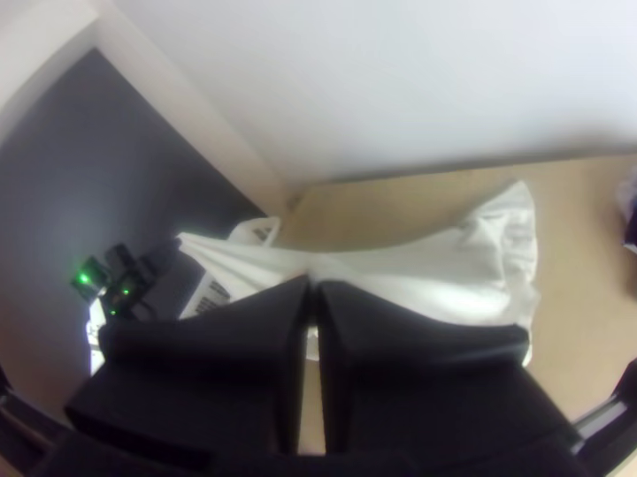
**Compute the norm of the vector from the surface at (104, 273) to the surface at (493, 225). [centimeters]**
72

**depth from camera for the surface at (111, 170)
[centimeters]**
139

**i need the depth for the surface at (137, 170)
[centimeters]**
149

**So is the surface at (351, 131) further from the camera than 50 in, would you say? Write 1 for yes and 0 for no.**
0

